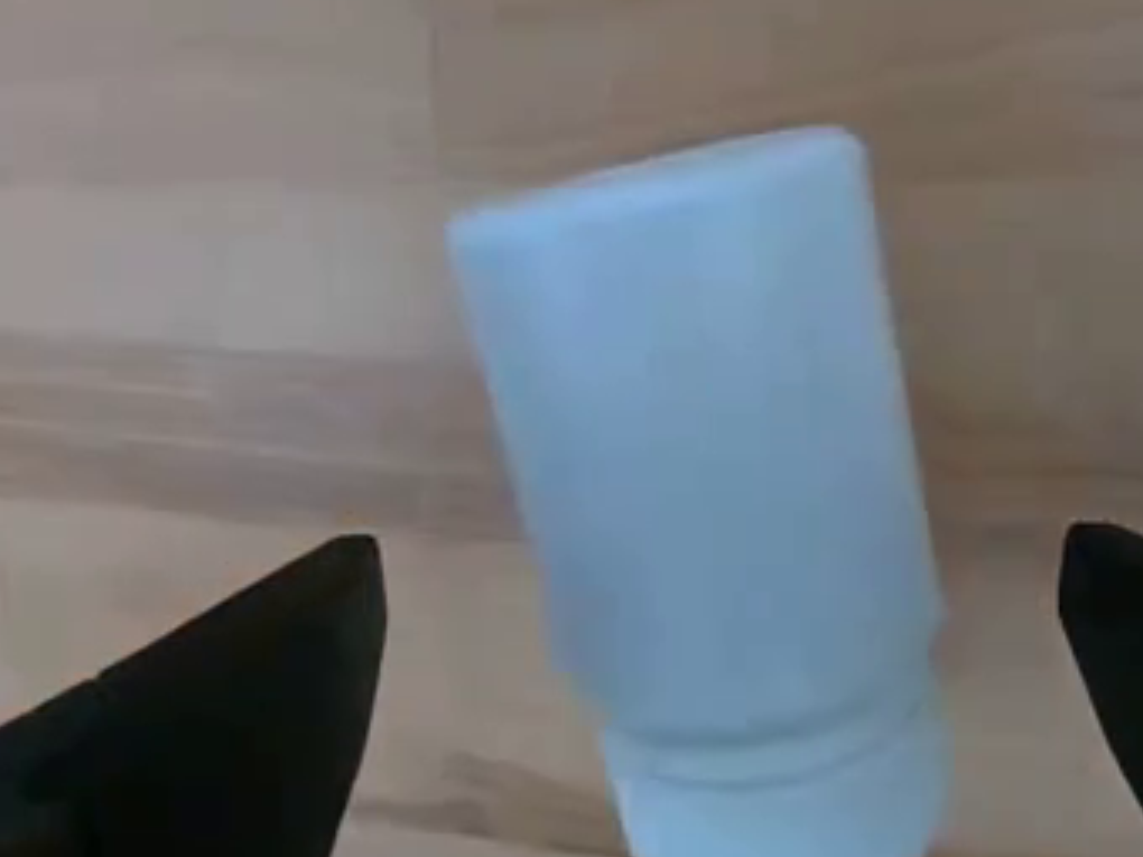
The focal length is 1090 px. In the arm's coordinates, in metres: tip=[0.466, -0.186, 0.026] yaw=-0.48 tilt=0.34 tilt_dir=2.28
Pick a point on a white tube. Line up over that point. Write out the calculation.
White tube: at (704, 485)
Where the gripper would land: (714, 564)
Offset right in the picture ≈ 0.000 m
Offset up in the picture ≈ 0.010 m
Picture right, in the arm's axes = (cos(yaw), sin(yaw)) = (cos(-0.48), sin(-0.48)) = (0.887, -0.462)
Picture up, in the arm's axes = (-sin(yaw), cos(yaw)) = (0.462, 0.887)
Move = offset right * picture right + offset up * picture up = 0.000 * (0.887, -0.462) + 0.010 * (0.462, 0.887) = (0.005, 0.009) m
New position = tip + move = (0.466, -0.186) + (0.005, 0.009) = (0.471, -0.177) m
Length of the move = sqrt(0.005^2 + 0.009^2) = 0.010 m
Already lined up (within 0.02 m)? 0.010 < 0.02, so yes
